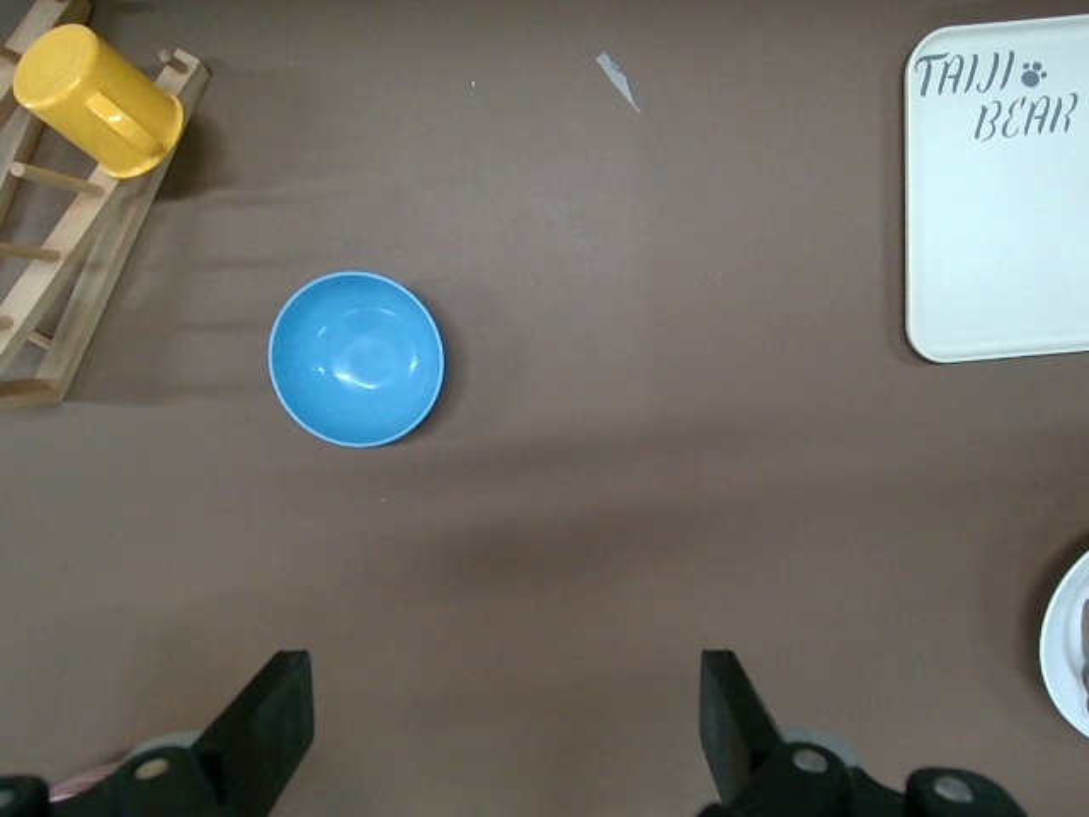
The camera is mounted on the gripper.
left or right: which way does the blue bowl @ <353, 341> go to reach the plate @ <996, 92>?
right
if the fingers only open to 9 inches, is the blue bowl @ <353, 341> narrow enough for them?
yes
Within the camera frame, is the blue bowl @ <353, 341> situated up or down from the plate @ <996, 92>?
down
